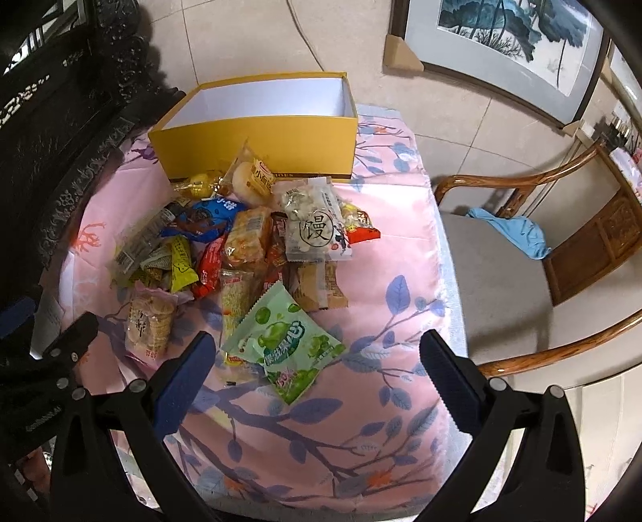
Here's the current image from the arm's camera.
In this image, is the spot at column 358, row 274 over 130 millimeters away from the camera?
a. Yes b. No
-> a.
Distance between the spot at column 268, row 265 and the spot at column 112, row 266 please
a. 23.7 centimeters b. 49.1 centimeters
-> a.
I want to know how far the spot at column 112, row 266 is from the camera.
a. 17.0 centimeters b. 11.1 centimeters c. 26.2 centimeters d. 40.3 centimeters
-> c.
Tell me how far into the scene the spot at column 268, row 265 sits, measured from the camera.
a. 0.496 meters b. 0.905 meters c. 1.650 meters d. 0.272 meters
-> d.
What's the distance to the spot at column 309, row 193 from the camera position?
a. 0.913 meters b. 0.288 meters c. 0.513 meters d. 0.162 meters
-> b.
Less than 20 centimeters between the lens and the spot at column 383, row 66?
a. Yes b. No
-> b.
